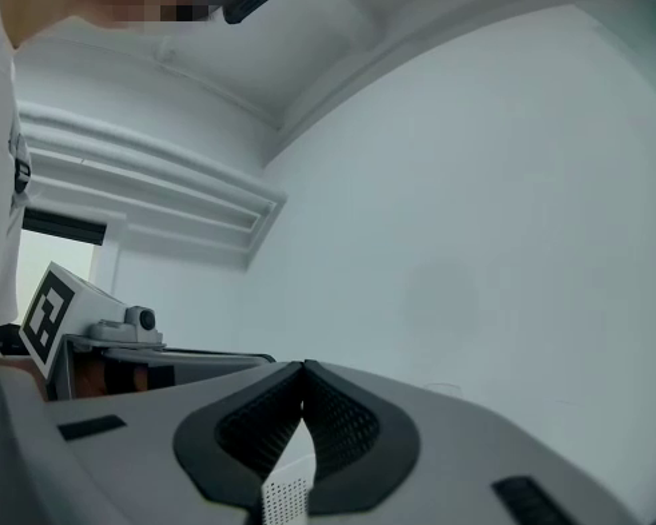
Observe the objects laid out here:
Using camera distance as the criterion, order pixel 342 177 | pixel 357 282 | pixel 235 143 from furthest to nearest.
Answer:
pixel 235 143 → pixel 342 177 → pixel 357 282

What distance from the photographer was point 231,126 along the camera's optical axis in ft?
4.91

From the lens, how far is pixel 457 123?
1.974 feet

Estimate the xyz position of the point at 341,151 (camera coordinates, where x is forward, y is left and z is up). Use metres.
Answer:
(0.989, -0.077, 0.583)

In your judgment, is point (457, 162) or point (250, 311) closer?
point (457, 162)

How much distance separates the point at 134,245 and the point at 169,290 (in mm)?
381

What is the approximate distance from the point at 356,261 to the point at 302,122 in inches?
56.60

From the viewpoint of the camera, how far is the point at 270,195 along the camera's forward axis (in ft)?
3.97

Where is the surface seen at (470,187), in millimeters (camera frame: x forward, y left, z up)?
(569, -466, 240)

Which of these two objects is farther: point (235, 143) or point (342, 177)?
point (235, 143)

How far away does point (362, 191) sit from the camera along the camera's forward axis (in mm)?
861

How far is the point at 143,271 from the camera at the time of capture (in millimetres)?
991

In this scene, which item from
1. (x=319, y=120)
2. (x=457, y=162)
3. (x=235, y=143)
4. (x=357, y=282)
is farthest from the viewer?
(x=235, y=143)

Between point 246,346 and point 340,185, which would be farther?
point 246,346

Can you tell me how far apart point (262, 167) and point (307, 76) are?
0.98 m

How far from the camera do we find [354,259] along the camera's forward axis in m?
0.84

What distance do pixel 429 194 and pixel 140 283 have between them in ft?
5.28

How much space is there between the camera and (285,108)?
1774 millimetres

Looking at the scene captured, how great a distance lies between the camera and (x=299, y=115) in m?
1.59

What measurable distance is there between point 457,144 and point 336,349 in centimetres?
92.6

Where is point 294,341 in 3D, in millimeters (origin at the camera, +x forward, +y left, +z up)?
(1007, 171, -415)

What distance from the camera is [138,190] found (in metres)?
0.99

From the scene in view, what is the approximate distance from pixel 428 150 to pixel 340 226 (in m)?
0.48
